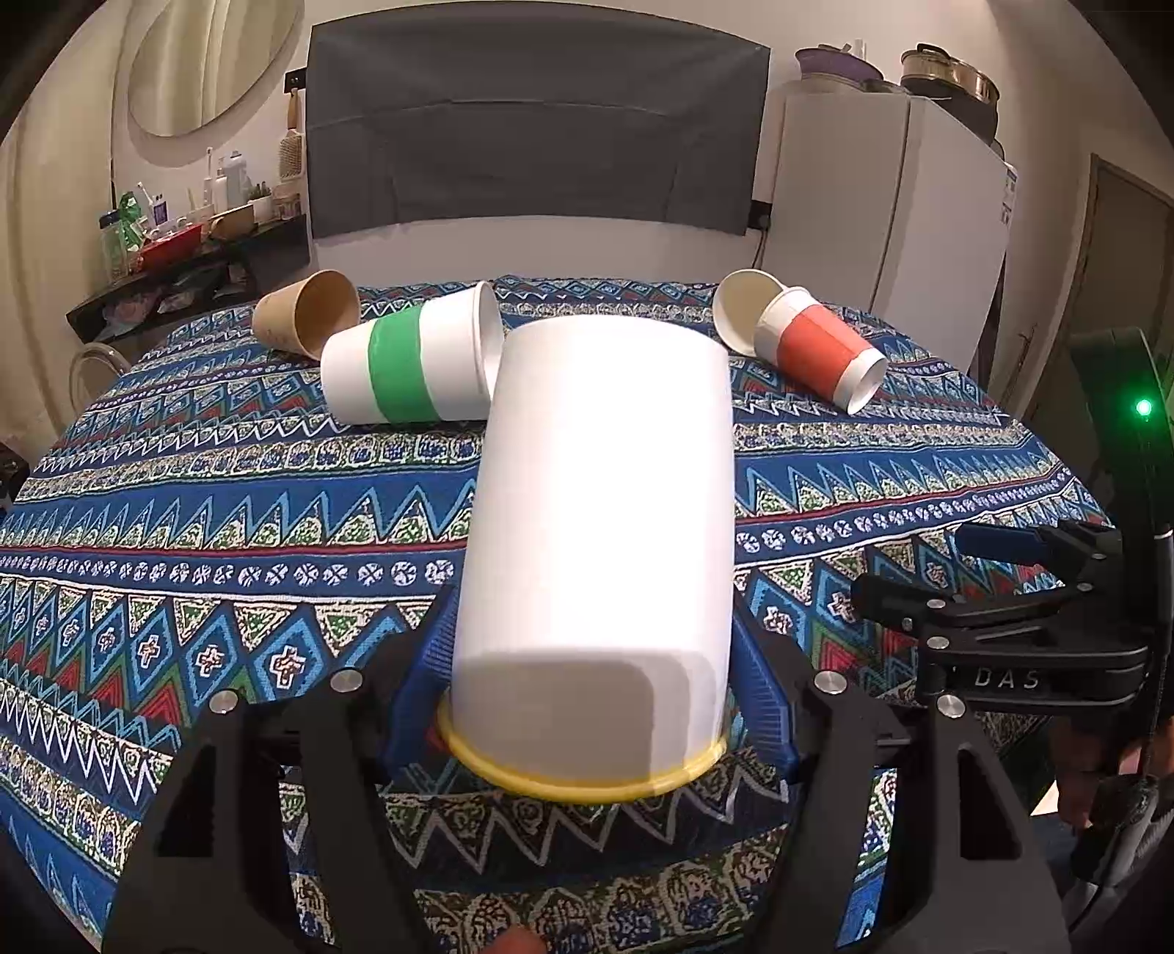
If the image were rotated a full 360 degrees, which side would the brown cup at x=309, y=312 be on, right or left?
=> Left
If you average the pixel positions of the white cup at x=602, y=514 and the brown cup at x=309, y=312, is the result to the right or left of the brown cup at x=309, y=312?
=> Right
With only the camera's flash as light, would the white cup at x=602, y=514 receive less flash light than the brown cup at x=309, y=312?
=> No
